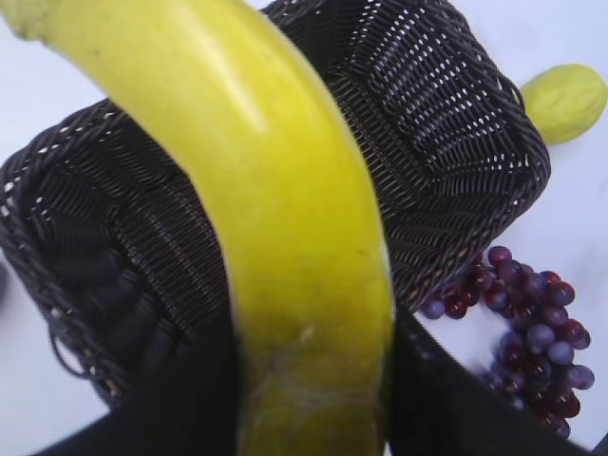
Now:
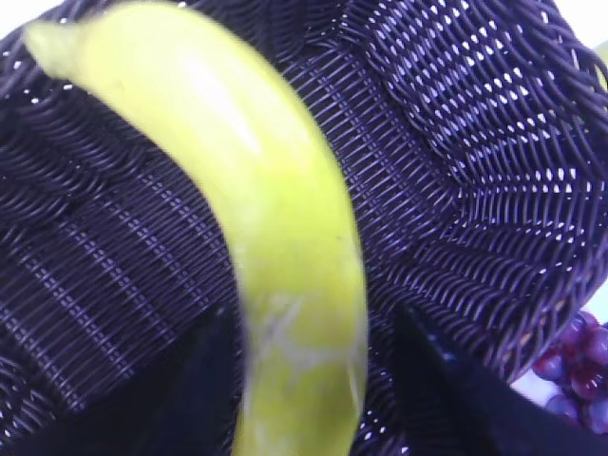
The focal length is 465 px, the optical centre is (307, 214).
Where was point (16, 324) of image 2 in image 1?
[135, 250]
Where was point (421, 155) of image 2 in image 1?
[405, 150]
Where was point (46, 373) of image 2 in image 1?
[152, 284]
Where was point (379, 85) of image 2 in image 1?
[376, 102]
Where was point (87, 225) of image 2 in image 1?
[182, 187]
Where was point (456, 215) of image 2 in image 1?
[430, 193]
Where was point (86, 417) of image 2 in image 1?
on the gripper
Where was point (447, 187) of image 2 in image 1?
[424, 173]
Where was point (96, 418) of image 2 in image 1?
on the gripper
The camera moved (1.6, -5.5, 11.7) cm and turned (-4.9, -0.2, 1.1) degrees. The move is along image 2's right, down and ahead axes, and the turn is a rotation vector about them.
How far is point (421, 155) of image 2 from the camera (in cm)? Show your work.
Match in image 1: (405, 150)
Lens distortion: small
With the camera's turn undone = (405, 150) rotated by (4.9, 0.2, -1.1) degrees = (407, 107)
Shift in y = 107 - 155 = -48 px
Pixels from centre = 107 - 214 = -107 px
Depth = (focal length · move down - pixels from centre · move ahead) / shift = (465 · (-5.5) - (-107) · 11.7) / (-48) = (-2557.5 - (-1251.9)) / (-48) = -1305.6 / (-48) = 27.2 cm
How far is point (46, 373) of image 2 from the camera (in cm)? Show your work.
Match in image 1: (152, 284)
Lens distortion: small
With the camera's turn undone = (152, 284) rotated by (4.9, 0.2, -1.1) degrees = (156, 247)
Shift in y = 247 - 373 = -126 px
Pixels from centre = 247 - 214 = 33 px
Depth = (focal length · move down - pixels from centre · move ahead) / shift = (465 · (-5.5) - 33 · 11.7) / (-126) = (-2557.5 - 386.1) / (-126) = -2943.6 / (-126) = 23.4 cm
